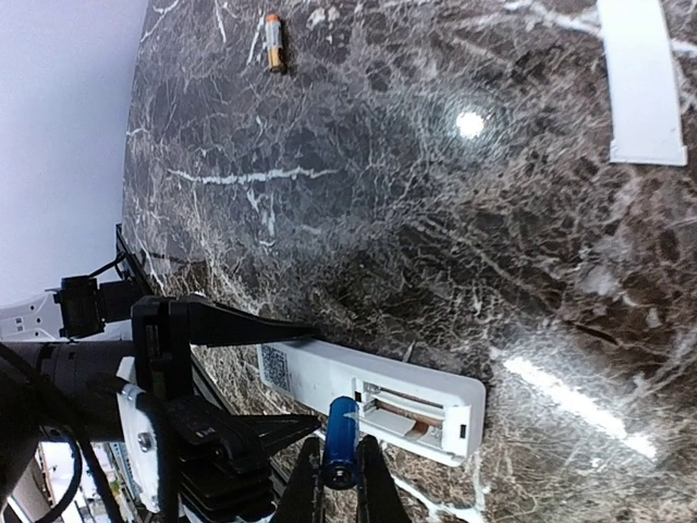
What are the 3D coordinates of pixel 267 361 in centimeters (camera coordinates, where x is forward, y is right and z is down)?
(23.0, -4.5, 6.3)

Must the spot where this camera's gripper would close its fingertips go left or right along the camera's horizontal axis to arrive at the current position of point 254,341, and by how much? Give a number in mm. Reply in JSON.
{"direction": "left", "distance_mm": 42}

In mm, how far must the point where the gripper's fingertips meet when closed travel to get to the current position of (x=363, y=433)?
88

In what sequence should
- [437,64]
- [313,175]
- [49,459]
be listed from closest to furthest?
1. [437,64]
2. [313,175]
3. [49,459]

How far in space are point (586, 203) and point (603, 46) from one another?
0.06 m

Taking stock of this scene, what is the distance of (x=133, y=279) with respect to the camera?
1.719 ft

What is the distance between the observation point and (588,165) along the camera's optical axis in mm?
105

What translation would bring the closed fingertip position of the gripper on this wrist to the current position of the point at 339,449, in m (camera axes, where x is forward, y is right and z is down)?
(0.003, 0.000, 0.001)

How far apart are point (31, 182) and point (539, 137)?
2.386 feet

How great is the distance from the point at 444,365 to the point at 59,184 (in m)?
0.69

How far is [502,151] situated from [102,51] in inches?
25.79

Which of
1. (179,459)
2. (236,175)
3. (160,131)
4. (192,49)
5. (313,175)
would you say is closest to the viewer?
(179,459)

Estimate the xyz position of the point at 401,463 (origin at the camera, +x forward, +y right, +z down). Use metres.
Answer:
(0.183, 0.035, 0.110)

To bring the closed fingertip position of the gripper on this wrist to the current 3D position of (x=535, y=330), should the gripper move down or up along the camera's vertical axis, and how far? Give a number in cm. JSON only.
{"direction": "up", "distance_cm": 2.6}

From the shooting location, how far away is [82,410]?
0.462 feet

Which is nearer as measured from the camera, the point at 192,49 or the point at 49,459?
the point at 192,49

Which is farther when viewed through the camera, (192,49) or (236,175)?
(192,49)

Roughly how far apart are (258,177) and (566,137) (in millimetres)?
195

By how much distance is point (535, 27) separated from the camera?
0.356 ft

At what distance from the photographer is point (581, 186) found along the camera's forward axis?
0.11m

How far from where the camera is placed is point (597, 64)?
9.5 cm

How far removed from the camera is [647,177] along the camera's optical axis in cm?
9.1

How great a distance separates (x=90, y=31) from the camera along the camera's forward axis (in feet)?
1.46

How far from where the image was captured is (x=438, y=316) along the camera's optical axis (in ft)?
0.52

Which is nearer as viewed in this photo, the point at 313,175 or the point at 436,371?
the point at 436,371

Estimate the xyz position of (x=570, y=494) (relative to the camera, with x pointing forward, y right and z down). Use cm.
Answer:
(11.5, 9.7, 9.7)

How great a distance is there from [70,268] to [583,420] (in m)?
0.80
